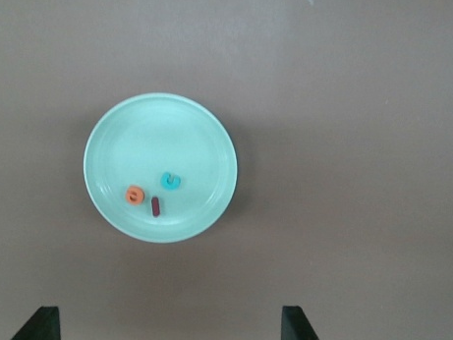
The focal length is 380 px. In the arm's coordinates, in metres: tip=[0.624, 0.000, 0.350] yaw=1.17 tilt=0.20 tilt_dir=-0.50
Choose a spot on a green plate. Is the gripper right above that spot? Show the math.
Green plate: pixel (151, 135)
Spot straight below the gripper: (192, 142)
Gap right in the image ≈ -0.054 m
Gap up in the image ≈ 0.011 m
Image right, in the arm's axes = (cos(yaw), sin(yaw)) = (cos(1.17), sin(1.17)) = (0.390, 0.921)
Image up, in the arm's axes = (-sin(yaw), cos(yaw)) = (-0.921, 0.390)
Move = gap right × image right + gap up × image up = -0.054 × (0.390, 0.921) + 0.011 × (-0.921, 0.390) = (-0.031, -0.045) m
Target = tip + move = (0.624, 0.000) + (-0.031, -0.045) = (0.593, -0.045) m
Distance to move = √((-0.031)² + (-0.045)²) = 0.055 m
Lined up (within 0.02 m)? 0.055 ≥ 0.02, so no
